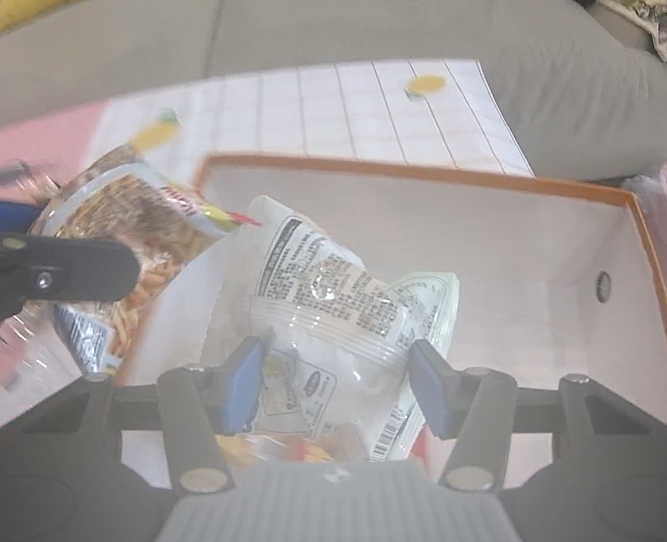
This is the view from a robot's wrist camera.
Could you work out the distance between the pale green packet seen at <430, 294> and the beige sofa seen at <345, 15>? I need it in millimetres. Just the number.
616

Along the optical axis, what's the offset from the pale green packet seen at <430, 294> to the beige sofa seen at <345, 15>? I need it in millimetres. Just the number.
472

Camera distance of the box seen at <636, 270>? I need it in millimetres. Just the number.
249

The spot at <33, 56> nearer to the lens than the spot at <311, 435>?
No.

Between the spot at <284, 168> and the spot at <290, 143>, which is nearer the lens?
spot at <284, 168>

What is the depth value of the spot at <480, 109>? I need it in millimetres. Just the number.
501

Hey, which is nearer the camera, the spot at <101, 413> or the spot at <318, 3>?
spot at <101, 413>

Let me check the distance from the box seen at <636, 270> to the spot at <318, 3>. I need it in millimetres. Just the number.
637

